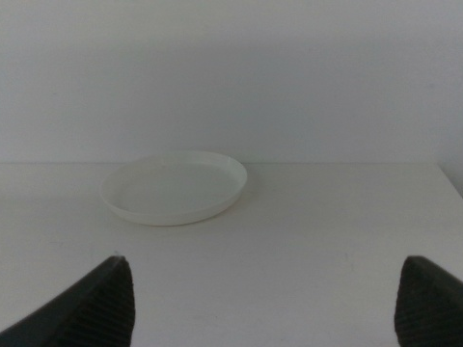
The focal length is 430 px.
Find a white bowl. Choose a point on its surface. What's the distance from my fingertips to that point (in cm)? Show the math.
Where the fingertips would meet: at (262, 293), depth ~ 11.9 cm
White bowl: at (175, 188), depth ~ 57.7 cm
Forward = object depth - fingertip depth = 57.7 - 11.9 = 45.8 cm
Right of the fingertips ~ -8.8 cm
Down from the fingertips ~ -1.5 cm
Straight-line distance = sqrt(forward**2 + right**2 + down**2) = sqrt(45.8**2 + (-8.8)**2 + (-1.5)**2) = 46.7 cm
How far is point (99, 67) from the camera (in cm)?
60.6
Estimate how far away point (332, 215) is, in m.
0.51
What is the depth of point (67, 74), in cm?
61.4
